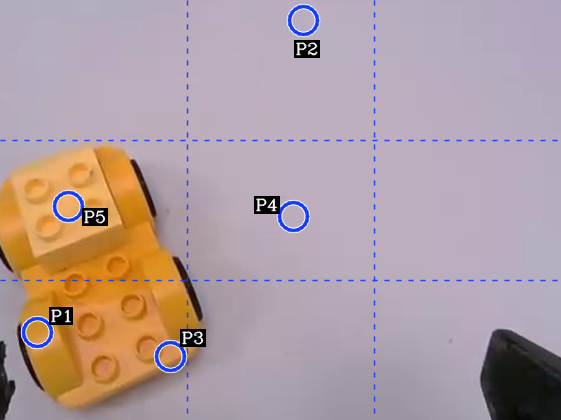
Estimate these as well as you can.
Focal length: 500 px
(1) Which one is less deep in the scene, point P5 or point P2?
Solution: point P5
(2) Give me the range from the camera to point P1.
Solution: 15.7 centimetres
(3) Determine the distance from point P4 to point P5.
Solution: 9.6 centimetres
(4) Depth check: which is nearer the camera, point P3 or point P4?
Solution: point P3
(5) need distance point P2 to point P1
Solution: 21.1 centimetres
